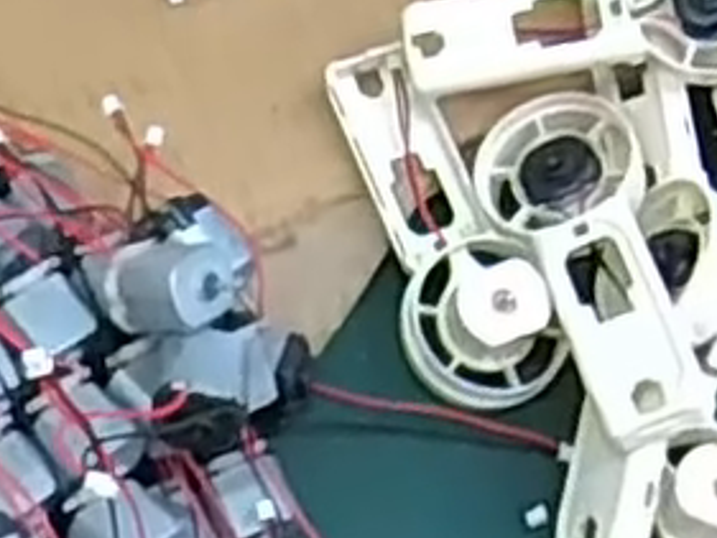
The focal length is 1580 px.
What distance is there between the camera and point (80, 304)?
34.0 centimetres

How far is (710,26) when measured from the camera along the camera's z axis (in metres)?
0.38

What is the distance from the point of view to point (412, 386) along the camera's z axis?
384mm

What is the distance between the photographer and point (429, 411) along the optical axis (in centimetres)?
38.2

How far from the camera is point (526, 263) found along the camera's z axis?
37.3 cm

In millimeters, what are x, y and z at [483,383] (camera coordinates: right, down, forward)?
(29, 27, 379)

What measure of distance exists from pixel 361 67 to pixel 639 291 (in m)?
0.09

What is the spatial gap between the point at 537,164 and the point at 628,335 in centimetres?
5.6

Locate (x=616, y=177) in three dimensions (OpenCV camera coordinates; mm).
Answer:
(61, -22, 382)

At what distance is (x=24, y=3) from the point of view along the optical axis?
1.367ft

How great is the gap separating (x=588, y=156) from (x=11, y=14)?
15.6 cm

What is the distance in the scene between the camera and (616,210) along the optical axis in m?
0.37

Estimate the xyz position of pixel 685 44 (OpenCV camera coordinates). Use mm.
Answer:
(79, -54, 385)

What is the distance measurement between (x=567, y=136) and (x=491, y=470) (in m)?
0.08

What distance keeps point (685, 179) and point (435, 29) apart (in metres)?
0.07

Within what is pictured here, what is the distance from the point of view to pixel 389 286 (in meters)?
0.39

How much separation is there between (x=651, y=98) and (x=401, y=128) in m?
0.06

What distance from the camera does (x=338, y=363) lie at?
0.39 m
